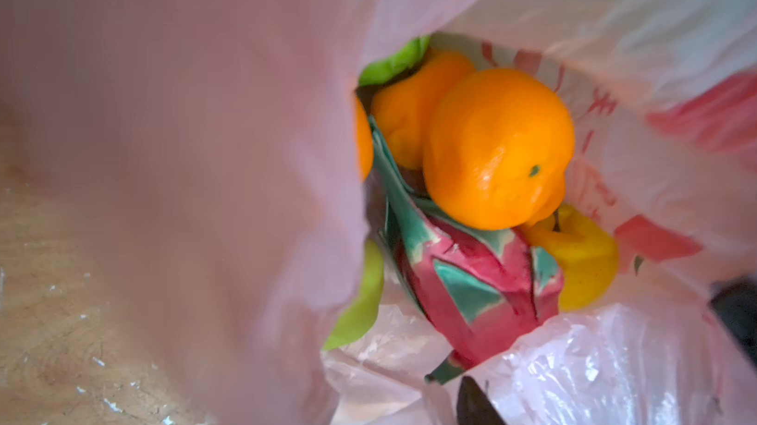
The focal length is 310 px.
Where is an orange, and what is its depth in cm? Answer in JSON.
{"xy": [498, 153], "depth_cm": 13.3}
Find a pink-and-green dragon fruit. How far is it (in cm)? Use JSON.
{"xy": [483, 282], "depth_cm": 16.6}
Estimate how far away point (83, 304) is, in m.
0.182
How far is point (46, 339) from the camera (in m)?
0.177
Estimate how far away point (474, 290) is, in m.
0.167
